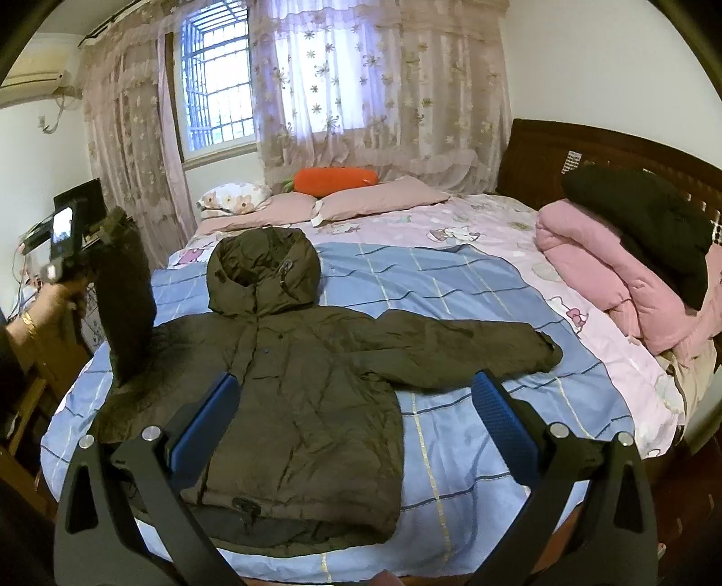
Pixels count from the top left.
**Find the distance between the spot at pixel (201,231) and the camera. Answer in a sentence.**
The spot at pixel (201,231) sits about 131.4 centimeters away.

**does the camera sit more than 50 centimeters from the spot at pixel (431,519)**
no

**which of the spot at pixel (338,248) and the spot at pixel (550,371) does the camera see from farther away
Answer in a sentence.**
The spot at pixel (338,248) is the farther one.

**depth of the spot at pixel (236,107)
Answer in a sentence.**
It's roughly 180.3 centimeters from the lens.

